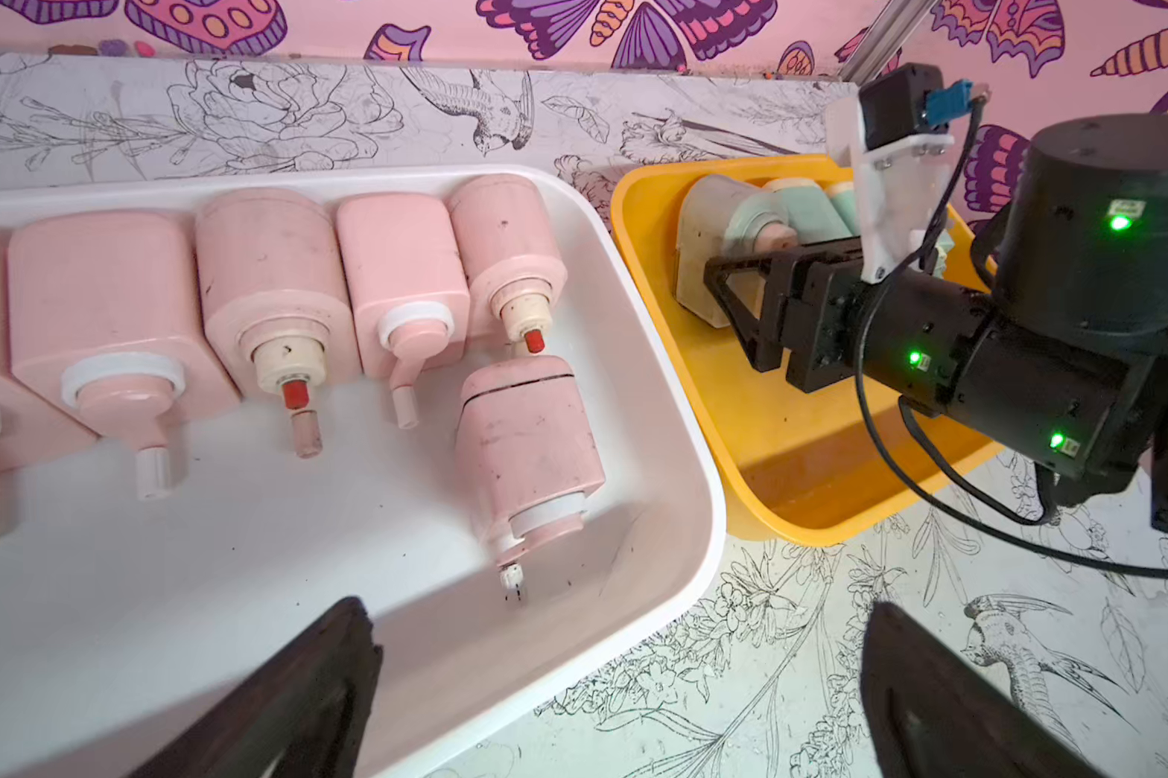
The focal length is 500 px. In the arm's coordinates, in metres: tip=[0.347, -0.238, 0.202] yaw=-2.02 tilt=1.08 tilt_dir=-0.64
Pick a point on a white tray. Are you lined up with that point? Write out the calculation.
White tray: at (159, 640)
Where the gripper would land if lowered straight down: (493, 665)
Gap right in the image ≈ -0.137 m
Gap up in the image ≈ 0.007 m
Image right, in the arm's axes = (cos(yaw), sin(yaw)) = (cos(-2.02), sin(-2.02)) = (-0.434, -0.901)
Image up, in the arm's axes = (-sin(yaw), cos(yaw)) = (0.901, -0.434)
Move = gap right · image right + gap up · image up = -0.137 · (-0.434, -0.901) + 0.007 · (0.901, -0.434) = (0.066, 0.120) m
Goal = tip + move = (0.347, -0.238) + (0.066, 0.120) = (0.413, -0.118) m
Distance to move = √(0.066² + 0.120²) = 0.137 m
Lined up (within 0.02 m)? 0.137 ≥ 0.02, so no
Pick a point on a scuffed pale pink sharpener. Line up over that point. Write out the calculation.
Scuffed pale pink sharpener: at (529, 441)
Where the gripper would land if lowered straight down: (493, 665)
Gap right in the image ≈ -0.004 m
Gap up in the image ≈ 0.077 m
Image right, in the arm's axes = (cos(yaw), sin(yaw)) = (cos(-2.02), sin(-2.02)) = (-0.434, -0.901)
Image up, in the arm's axes = (-sin(yaw), cos(yaw)) = (0.901, -0.434)
Move = gap right · image right + gap up · image up = -0.004 · (-0.434, -0.901) + 0.077 · (0.901, -0.434) = (0.071, -0.030) m
Goal = tip + move = (0.347, -0.238) + (0.071, -0.030) = (0.418, -0.268) m
Distance to move = √(0.071² + (-0.030)²) = 0.077 m
Lined up already (within 0.02 m)? 0.077 ≥ 0.02, so no
